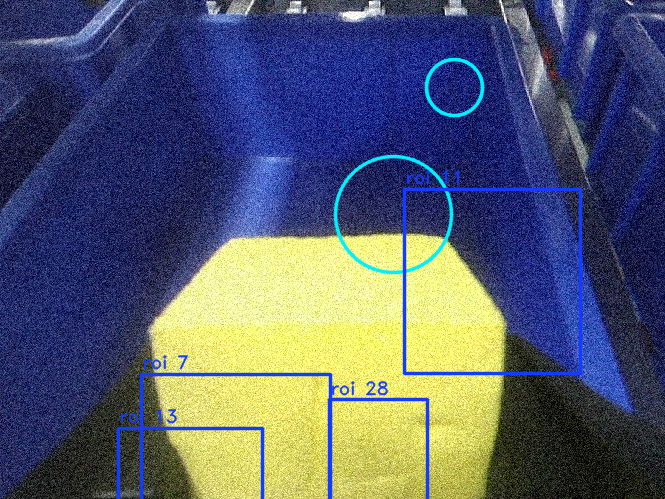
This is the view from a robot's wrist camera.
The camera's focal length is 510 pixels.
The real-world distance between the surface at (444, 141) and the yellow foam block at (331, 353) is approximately 21 inches.
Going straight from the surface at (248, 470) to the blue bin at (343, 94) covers 20 inches.
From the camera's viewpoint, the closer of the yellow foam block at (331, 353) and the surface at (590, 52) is the yellow foam block at (331, 353).
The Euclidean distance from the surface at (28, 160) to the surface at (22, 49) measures 4 inches.
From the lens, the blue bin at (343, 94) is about 22 inches away.
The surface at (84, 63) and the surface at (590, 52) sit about 22 inches from each other.
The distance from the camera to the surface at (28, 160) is 18 inches.
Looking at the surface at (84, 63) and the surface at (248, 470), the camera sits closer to the surface at (248, 470).
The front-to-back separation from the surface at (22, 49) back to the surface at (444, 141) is 6 inches.
